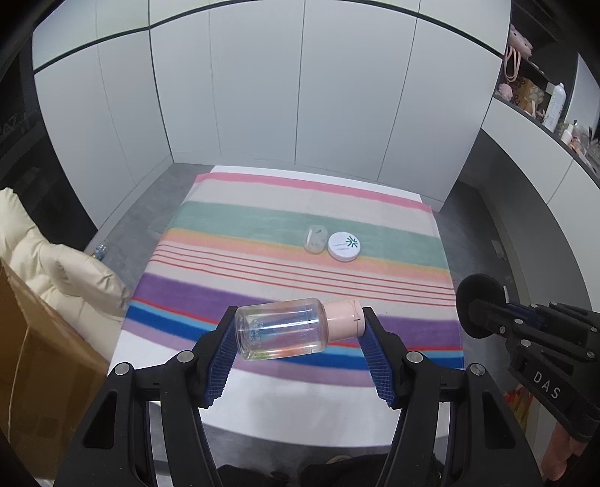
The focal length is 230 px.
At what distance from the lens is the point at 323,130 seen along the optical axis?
3.433ft

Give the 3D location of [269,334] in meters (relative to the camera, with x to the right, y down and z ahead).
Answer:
(-0.013, 0.037, 0.103)

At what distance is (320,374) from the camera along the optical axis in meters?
0.279

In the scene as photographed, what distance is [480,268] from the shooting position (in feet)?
3.213

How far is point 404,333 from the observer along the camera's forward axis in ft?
1.033

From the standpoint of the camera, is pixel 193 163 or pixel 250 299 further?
pixel 193 163

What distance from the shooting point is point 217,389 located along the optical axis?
0.074m

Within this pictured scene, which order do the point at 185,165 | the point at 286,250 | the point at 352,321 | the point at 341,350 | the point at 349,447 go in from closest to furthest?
1. the point at 352,321
2. the point at 349,447
3. the point at 341,350
4. the point at 286,250
5. the point at 185,165

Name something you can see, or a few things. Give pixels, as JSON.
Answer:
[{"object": "clear bottle", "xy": [284, 330]}]

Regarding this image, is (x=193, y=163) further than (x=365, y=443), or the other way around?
(x=193, y=163)

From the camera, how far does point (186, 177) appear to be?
1314mm

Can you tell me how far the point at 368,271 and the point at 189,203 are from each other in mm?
398

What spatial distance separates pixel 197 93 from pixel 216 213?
1096 millimetres

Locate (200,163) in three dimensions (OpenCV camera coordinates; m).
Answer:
(-0.680, -0.632, 1.422)

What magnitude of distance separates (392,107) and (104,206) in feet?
5.299

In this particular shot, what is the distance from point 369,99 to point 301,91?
0.323 metres

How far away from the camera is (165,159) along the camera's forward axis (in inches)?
53.65

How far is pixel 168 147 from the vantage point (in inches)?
52.97
